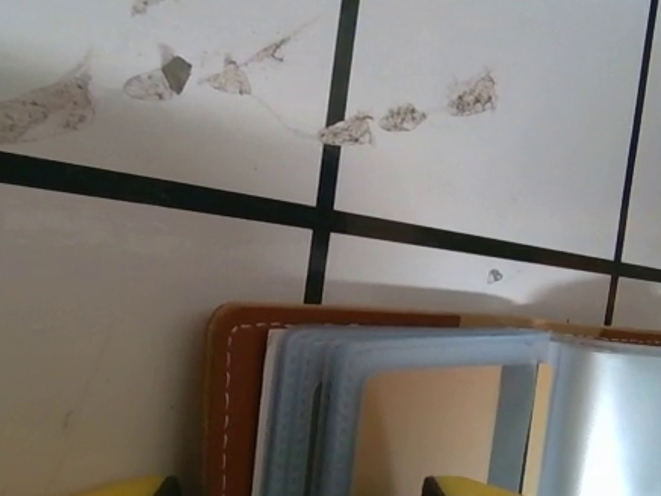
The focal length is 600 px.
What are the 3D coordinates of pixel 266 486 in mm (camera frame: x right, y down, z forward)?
(-10, 38, 94)

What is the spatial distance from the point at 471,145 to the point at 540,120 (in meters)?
0.025

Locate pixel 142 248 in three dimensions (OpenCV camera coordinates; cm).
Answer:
(-2.7, 0.0, 8.5)

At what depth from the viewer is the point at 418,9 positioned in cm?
11.5

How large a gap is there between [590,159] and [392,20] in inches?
2.80

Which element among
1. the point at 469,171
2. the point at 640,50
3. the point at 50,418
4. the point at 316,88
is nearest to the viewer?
the point at 50,418

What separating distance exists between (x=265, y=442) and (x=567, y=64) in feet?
0.366

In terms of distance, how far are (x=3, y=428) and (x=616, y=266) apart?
0.152 m

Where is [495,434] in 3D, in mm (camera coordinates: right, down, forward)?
(34, 39, 125)

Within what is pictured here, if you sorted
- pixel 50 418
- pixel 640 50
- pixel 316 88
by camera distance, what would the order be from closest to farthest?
1. pixel 50 418
2. pixel 316 88
3. pixel 640 50

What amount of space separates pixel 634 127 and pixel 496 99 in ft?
0.188

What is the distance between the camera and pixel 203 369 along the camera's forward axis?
0.092 meters

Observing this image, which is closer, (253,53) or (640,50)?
(253,53)

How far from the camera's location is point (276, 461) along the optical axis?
0.306 feet

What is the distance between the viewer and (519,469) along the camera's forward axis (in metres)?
0.131

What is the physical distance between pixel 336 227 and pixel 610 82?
9.3 cm

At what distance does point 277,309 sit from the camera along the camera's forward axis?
3.86 inches

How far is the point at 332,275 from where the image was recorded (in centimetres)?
10.7

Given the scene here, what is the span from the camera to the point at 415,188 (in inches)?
4.65

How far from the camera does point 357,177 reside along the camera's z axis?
0.109 metres

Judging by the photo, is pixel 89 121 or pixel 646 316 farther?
pixel 646 316

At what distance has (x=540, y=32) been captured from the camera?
0.454ft

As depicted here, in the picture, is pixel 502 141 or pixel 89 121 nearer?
pixel 89 121
